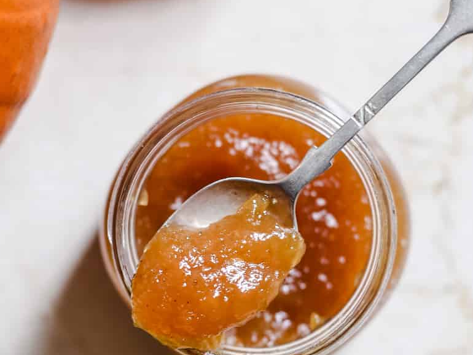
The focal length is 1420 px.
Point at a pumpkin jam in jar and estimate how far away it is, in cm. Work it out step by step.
Pixel: (324, 215)
Endpoints: (173, 107), (361, 328)
Apparent span = √((361 − 173)² + (328 − 107)²) = 290 px
Real span ≈ 7.3 cm
Depth = focal length × real span ÷ apparent span = 1420 × 7.3 ÷ 290 = 35.7 cm
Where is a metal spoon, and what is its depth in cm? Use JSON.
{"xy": [464, 16], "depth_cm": 34.2}
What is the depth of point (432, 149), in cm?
39.9
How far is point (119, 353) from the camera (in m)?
0.399
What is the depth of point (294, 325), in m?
0.359
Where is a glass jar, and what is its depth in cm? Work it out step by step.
Pixel: (358, 157)
Endpoints: (177, 106), (355, 331)
Apparent span = √((355 − 177)² + (331 − 106)²) = 287 px
Real span ≈ 7.1 cm
Depth = focal length × real span ÷ apparent span = 1420 × 7.1 ÷ 287 = 35.1 cm
